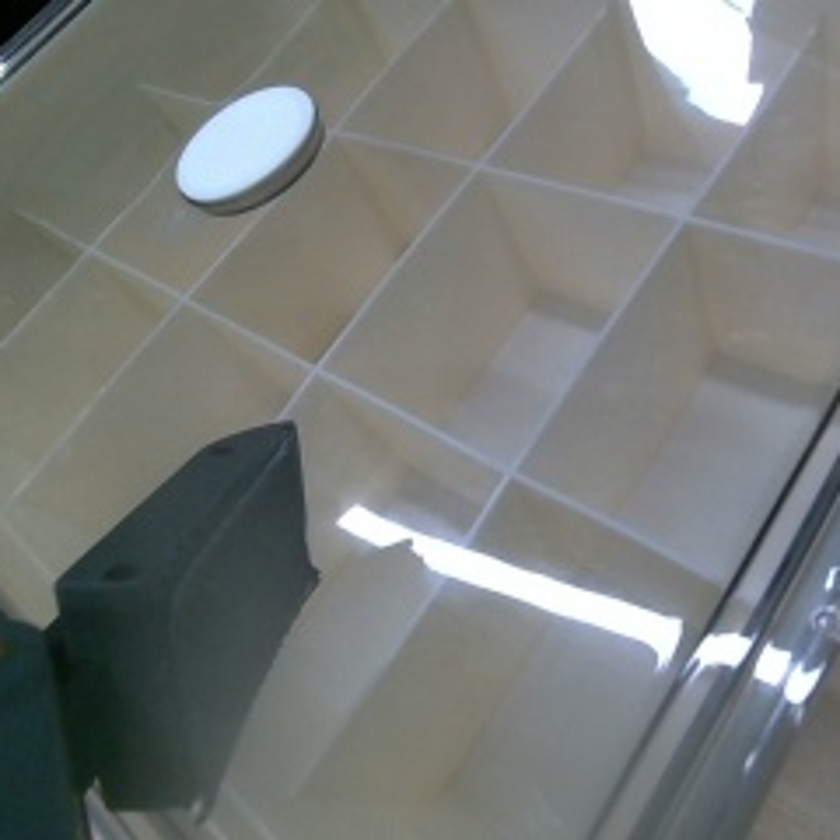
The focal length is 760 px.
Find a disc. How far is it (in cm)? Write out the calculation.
Location: (250, 148)
Opposite edges: (196, 205), (305, 96)
Size in pixels = sqrt((305 - 196)**2 + (205 - 96)**2) = 154 px
True size ~ 3.3 cm
Distance = focal length * true size / size in pixels = 760 * 3.3 / 154 = 16.3 cm
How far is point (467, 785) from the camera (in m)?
0.157
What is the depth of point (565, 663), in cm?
16.2
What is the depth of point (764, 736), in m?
0.075
